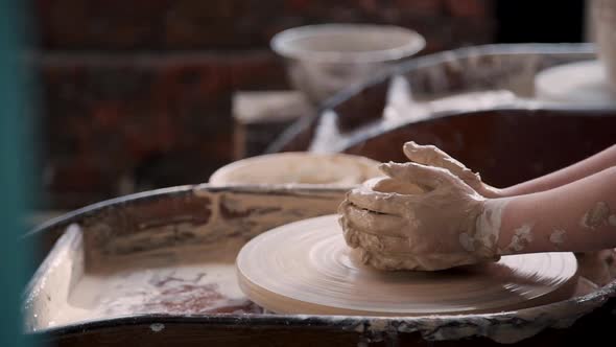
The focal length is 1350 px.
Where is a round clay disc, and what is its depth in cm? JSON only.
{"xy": [368, 291], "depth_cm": 117.5}
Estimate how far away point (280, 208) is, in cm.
141.9
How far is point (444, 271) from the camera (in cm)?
120.6
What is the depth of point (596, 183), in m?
1.14
